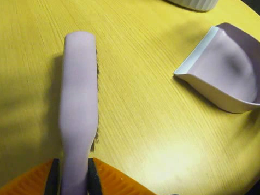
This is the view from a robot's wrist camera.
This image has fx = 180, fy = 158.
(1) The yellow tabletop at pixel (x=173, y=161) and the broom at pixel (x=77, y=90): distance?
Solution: roughly 12.8 cm
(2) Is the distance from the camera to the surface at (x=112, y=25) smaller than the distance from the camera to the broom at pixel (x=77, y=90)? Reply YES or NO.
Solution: NO
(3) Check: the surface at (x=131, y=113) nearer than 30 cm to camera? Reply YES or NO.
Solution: YES
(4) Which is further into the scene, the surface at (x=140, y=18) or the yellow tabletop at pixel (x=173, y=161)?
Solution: the surface at (x=140, y=18)
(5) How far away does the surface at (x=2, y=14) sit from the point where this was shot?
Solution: roughly 21.1 cm
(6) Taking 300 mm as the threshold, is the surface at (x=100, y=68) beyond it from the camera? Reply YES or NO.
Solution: NO
